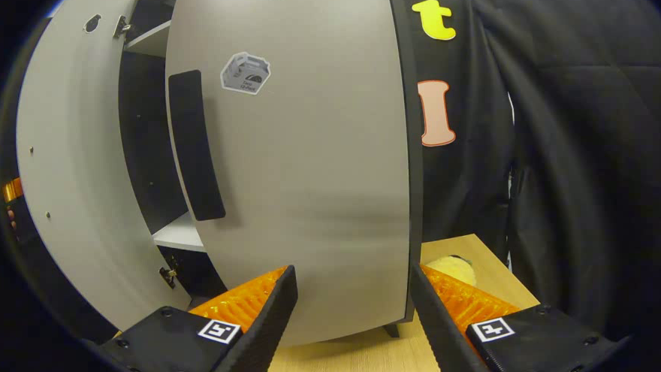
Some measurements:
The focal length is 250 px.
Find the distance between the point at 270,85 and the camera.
~0.202 metres
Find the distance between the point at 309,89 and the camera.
~0.211 metres
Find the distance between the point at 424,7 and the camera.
~0.739 metres
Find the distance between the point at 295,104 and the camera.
~0.213 metres
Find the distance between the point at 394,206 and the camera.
~0.271 metres
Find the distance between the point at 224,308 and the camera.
~0.091 metres
